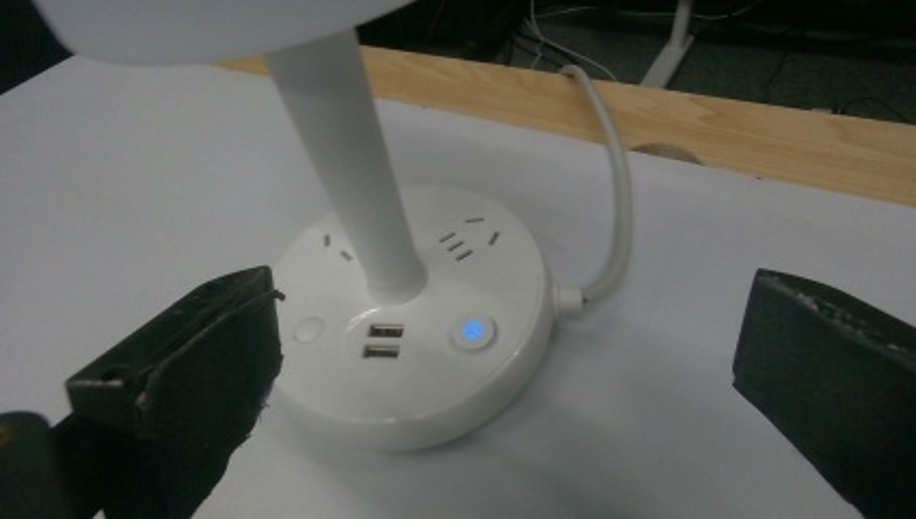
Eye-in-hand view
**Question:** Distance of the wooden strip located at (841, 154) relative to the round button located at (472, 334) in cm? No need to be exact. Spell it out.
**Answer:** Twenty-five centimetres.

**Question:** Which is closer: the wooden strip located at (841, 154), the round button located at (472, 334)?
**Answer:** The round button.

